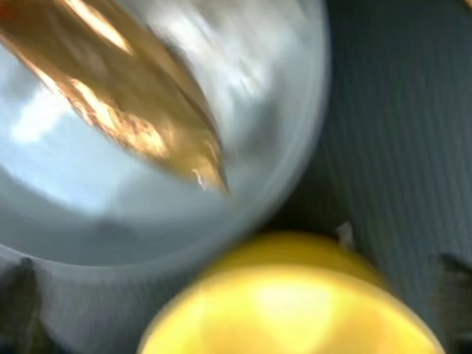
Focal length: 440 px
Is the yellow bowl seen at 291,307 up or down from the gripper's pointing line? In the tool frame, the vertical direction toward the yellow bowl seen at 291,307 is down.
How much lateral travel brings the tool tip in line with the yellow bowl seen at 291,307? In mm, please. Roughly 25 mm right for the yellow bowl seen at 291,307.
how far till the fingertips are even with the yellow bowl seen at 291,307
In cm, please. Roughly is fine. The yellow bowl seen at 291,307: 8 cm.
